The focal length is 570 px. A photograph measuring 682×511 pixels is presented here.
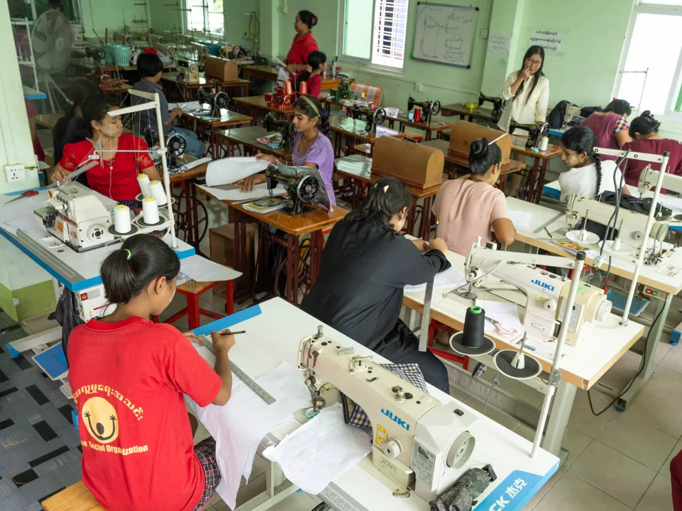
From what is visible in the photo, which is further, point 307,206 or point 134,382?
point 307,206

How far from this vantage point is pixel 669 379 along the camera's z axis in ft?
11.0

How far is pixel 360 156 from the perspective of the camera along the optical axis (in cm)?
502

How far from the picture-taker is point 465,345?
1647mm

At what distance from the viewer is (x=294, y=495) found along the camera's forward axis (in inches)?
95.9

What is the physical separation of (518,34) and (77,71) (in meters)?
5.79

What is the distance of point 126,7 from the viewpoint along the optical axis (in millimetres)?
11371

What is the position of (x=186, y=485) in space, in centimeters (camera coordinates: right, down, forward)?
(-45, 68, 169)

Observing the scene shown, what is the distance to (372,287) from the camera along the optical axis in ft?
7.39

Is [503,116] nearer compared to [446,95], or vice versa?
[503,116]

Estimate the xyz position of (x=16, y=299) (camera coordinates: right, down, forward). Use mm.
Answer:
(-1948, 267, 3548)

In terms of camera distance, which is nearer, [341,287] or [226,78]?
[341,287]

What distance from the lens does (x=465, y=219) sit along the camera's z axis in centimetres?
298

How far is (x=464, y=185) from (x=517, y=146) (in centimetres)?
289

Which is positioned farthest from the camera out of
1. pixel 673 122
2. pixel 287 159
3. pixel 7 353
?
pixel 673 122

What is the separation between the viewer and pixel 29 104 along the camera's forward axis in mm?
4591

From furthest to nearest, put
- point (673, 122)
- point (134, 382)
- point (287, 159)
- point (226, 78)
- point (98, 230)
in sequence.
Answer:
point (226, 78), point (673, 122), point (287, 159), point (98, 230), point (134, 382)

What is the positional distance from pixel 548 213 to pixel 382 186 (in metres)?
1.80

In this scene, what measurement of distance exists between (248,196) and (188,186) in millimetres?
884

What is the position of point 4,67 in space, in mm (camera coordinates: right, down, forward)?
(-1773, -991, 3145)

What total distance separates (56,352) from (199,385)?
75.9 inches

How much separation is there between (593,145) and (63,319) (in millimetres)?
3132

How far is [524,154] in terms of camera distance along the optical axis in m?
5.59
